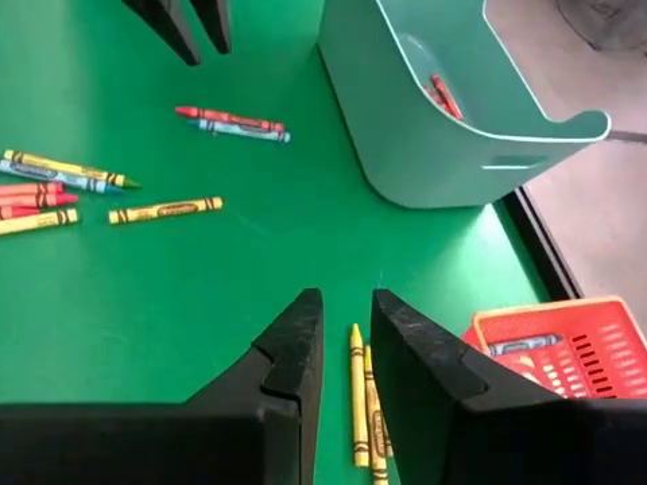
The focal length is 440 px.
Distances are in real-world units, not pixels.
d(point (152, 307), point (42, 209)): 99 mm
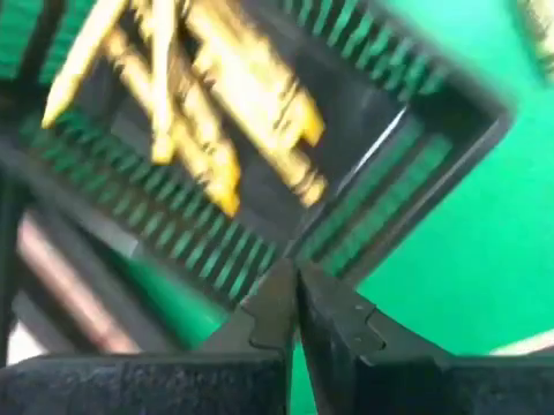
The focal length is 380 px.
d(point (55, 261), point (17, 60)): 96 mm
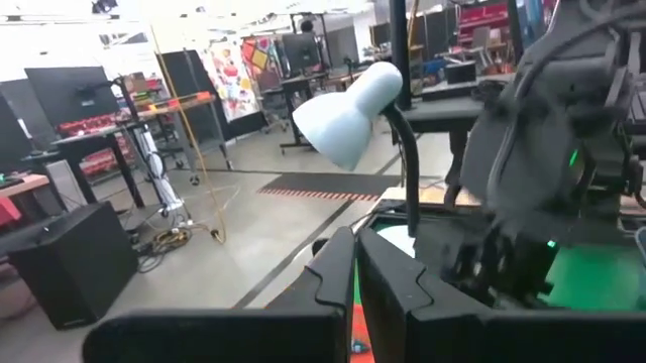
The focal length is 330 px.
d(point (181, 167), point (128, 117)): 1652 mm
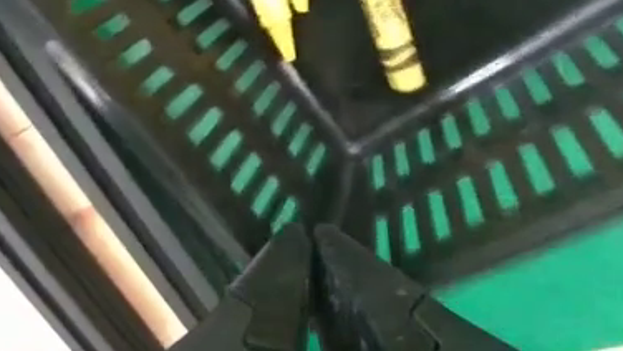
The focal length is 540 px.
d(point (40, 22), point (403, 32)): 78 mm
